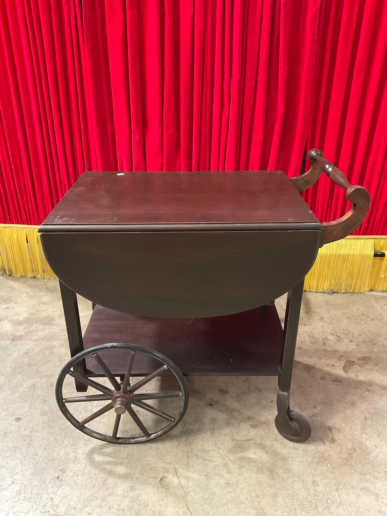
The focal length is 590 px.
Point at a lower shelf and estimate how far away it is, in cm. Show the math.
Pixel: (192, 341)
Edge pixels: (83, 340), (281, 344)
Size in the image = √((281 - 83)² + (344 - 340)²) = 198 px
Physical size ≈ 58.0 cm
Depth = focal length × physical size / size in the image = 590 × 58.0 / 198 = 172.8 cm
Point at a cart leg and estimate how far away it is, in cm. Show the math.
Pixel: (285, 415)
Edge pixels: (289, 440), (292, 288)
Size in the image = √((292 - 289)² + (440 - 288)²) = 152 px
Physical size ≈ 42.0 cm
Depth = focal length × physical size / size in the image = 590 × 42.0 / 152 = 163.0 cm
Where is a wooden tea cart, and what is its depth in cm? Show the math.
Pixel: (183, 285)
Edge pixels: (57, 381), (341, 172)
Size in the image = √((341 - 57)² + (381 - 172)²) = 353 px
Physical size ≈ 89.7 cm
Depth = focal length × physical size / size in the image = 590 × 89.7 / 353 = 149.9 cm
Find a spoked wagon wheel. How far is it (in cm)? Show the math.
Pixel: (123, 396)
Edge pixels: (55, 390), (187, 402)
Size in the image = √((187 - 55)² + (402 - 390)²) = 133 px
Physical size ≈ 35.9 cm
Depth = focal length × physical size / size in the image = 590 × 35.9 / 133 = 159.3 cm
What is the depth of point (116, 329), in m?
1.751
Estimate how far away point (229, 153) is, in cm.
207.1
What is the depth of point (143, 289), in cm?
145.0
